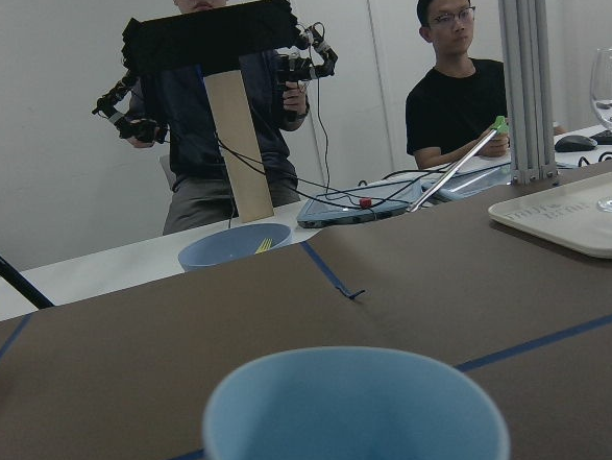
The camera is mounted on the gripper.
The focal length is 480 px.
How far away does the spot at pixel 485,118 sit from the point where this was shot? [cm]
181.3 cm

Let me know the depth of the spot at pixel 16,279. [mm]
842 mm

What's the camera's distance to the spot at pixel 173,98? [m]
1.580 m

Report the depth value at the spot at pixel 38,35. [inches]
87.6 in

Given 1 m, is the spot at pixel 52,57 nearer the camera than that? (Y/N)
N

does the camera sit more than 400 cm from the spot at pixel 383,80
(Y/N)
N

